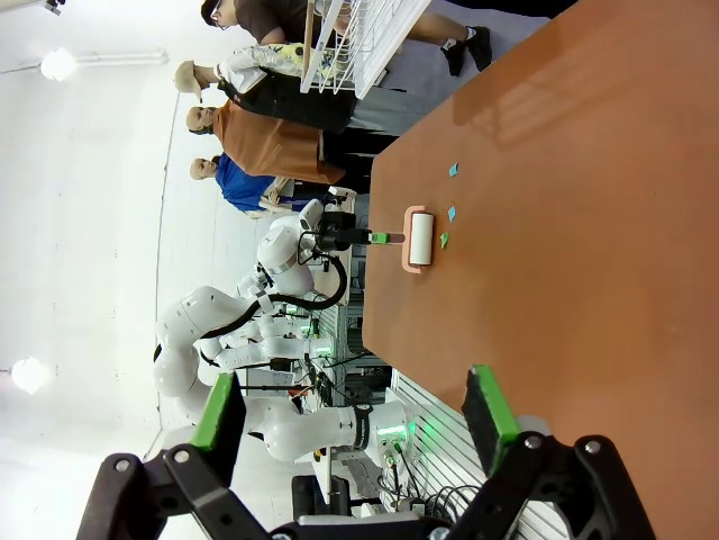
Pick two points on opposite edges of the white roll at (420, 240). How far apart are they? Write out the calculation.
Real size: about 10.8 cm
Opposite edges: (419, 265), (423, 213)
Apparent size = sqrt((423 - 419)^2 + (265 - 213)^2) = 52 px
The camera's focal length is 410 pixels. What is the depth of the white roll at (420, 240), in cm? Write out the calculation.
Distance from the camera = focal length * real size / apparent size = 410 * 10.8 / 52 = 85.2 cm
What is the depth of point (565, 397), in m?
0.446
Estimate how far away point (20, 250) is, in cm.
277.6
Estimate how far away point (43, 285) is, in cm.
284.6
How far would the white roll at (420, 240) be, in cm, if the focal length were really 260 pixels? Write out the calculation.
Distance from the camera = focal length * real size / apparent size = 260 * 10.8 / 52 = 54.0 cm
